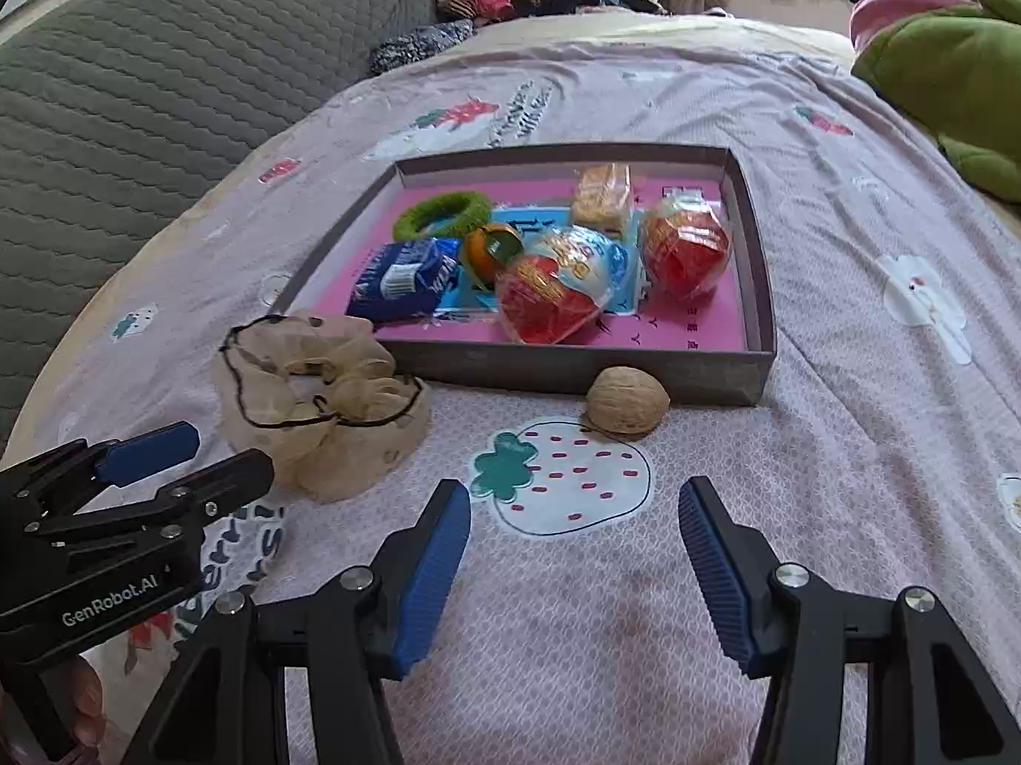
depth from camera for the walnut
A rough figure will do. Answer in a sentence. Judging by eye, the walnut is 19 cm from the camera.
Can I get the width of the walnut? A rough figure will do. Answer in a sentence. The width of the walnut is 3 cm.
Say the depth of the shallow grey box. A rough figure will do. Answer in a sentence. The shallow grey box has a depth from the camera of 21 cm.
